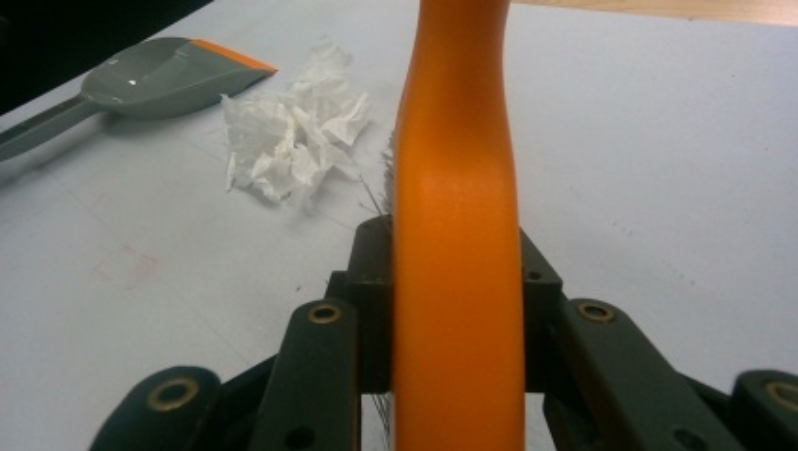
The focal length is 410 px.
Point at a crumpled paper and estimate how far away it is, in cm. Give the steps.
Position in the image: (290, 128)
Opposite edges: (227, 174), (368, 95)
Size in pixels = √((368 − 227)² + (174 − 95)²) = 162 px
Actual size ≈ 11.9 cm
Distance from the camera = focal length × actual size / size in pixels = 410 × 11.9 / 162 = 30.1 cm
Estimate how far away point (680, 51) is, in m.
0.296
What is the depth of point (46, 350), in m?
0.235
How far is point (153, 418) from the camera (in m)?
0.053
